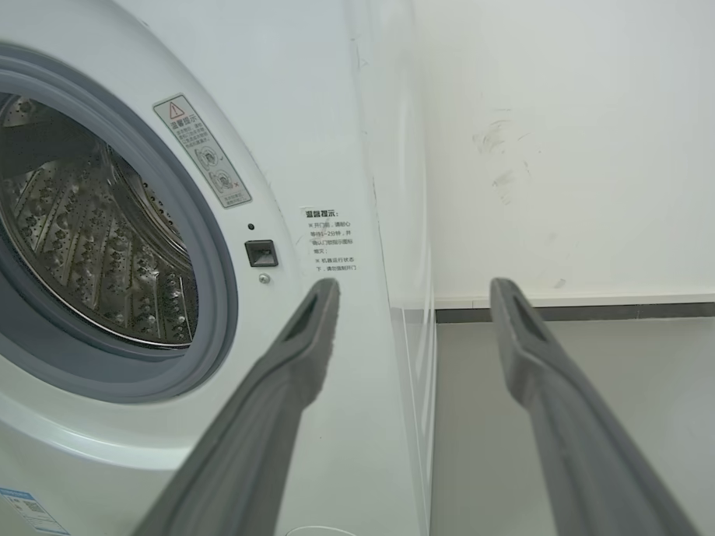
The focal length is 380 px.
Depth ordering question: the spot at column 40, row 120 in front of the spot at column 217, row 61 relative to the camera?
(A) No
(B) Yes
(A) No
What's the range from the camera to the skirting board at column 574, row 303?
(A) 1.25 meters
(B) 0.89 meters
(B) 0.89 meters
What's the distance from my viewpoint to the spot at column 299, row 464?
(A) 0.14 meters
(B) 0.24 meters
(C) 0.41 meters
(C) 0.41 meters
depth check: the spot at column 474, row 68 beyond the spot at column 146, row 404?
(A) No
(B) Yes
(B) Yes
From the camera, how far is the spot at column 400, row 266?
(A) 3.53 meters
(B) 1.61 meters
(C) 0.33 meters
(D) 0.73 meters
(C) 0.33 meters
distance from camera to the spot at column 380, row 141?
(A) 0.54 meters
(B) 0.28 meters
(C) 0.14 meters
(D) 1.06 meters
(B) 0.28 meters
